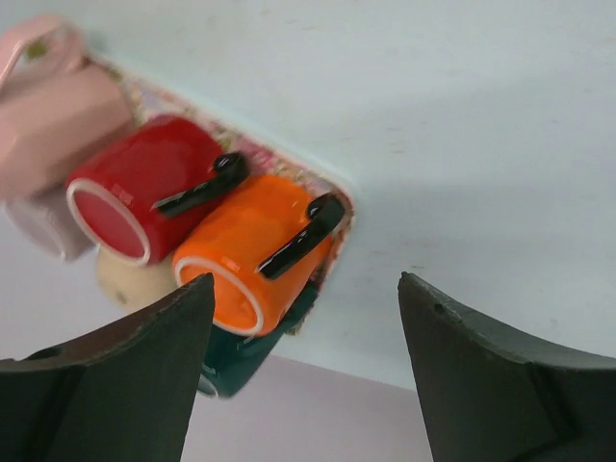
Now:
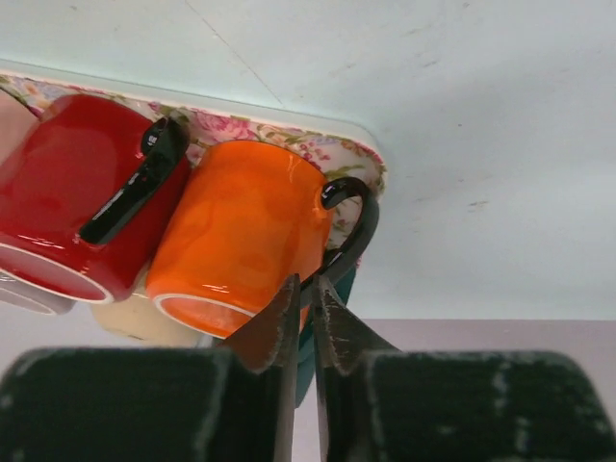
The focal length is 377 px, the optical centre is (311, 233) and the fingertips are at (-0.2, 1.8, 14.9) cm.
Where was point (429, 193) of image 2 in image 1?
[384, 248]
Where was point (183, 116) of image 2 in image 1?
[230, 137]
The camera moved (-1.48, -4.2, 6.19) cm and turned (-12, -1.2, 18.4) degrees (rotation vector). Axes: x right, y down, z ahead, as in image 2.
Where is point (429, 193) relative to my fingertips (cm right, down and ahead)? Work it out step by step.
In image 1: (384, 248)
Lens distortion: small
Without the rotation = (384, 248) rotated by (12, 1.2, -18.4) degrees = (382, 144)
Parallax in y = 144 − 193 = -49 px
Pixels from centre = 144 − 233 = -89 px
Depth = (focal length × move down − pixels from centre × move ahead) ÷ parallax = (377 × (-4.2) − (-89) × 6.19) ÷ (-49) = (-1583.4 − (-550.91)) ÷ (-49) = -1032.49 ÷ (-49) = 21.1 cm
Right of the camera = (x − centre x) × depth ÷ focal length = (429 − 311) × 21.1 ÷ 377 = 6.6 cm
Down from the camera = (y − centre y) × depth ÷ focal length = (193 − 233) × 21.1 ÷ 377 = -2.2 cm
Offset = (right, down, depth) − fingertips = (6.6, -2.2, 21.1) − (-0.2, 1.8, 14.9) = (6.8, -4.0, 6.2) cm
Would closing now pinch that exact spot? no
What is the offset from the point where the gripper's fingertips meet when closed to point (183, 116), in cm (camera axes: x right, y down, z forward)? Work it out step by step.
In image 1: (230, 137)
Lens distortion: small
Without the rotation = (230, 137) rotated by (12, 1.2, -18.4) degrees = (192, 82)
Parallax in y = 82 − 116 = -34 px
Pixels from centre = 82 − 233 = -151 px
Depth = (focal length × move down − pixels from centre × move ahead) ÷ parallax = (377 × (-4.2) − (-151) × 6.19) ÷ (-34) = (-1583.4 − (-934.69)) ÷ (-34) = -648.71 ÷ (-34) = 19.1 cm
Right of the camera = (x − centre x) × depth ÷ focal length = (183 − 311) × 19.1 ÷ 377 = -6.5 cm
Down from the camera = (y − centre y) × depth ÷ focal length = (116 − 233) × 19.1 ÷ 377 = -5.9 cm
Offset = (right, down, depth) − fingertips = (-6.5, -5.9, 19.1) − (-0.2, 1.8, 14.9) = (-6.3, -7.7, 4.2) cm
Would closing now pinch that exact spot? no
